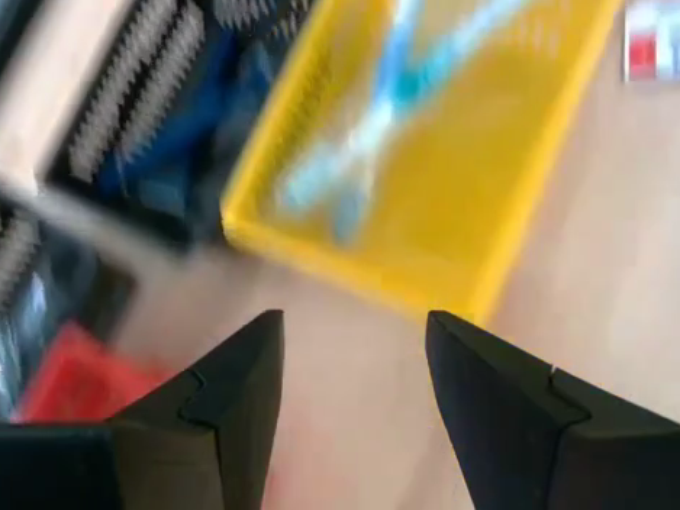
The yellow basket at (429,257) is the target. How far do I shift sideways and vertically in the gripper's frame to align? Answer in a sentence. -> The gripper should go 1.7 inches to the right and 0.8 inches down.
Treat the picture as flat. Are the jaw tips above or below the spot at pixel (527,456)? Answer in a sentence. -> The jaw tips appear above the spot at pixel (527,456) in the picture.
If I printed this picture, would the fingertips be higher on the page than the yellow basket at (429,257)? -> No.
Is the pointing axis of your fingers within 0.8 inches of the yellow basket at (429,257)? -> no
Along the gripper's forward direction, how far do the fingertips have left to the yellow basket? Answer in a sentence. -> It's 4.4 inches.
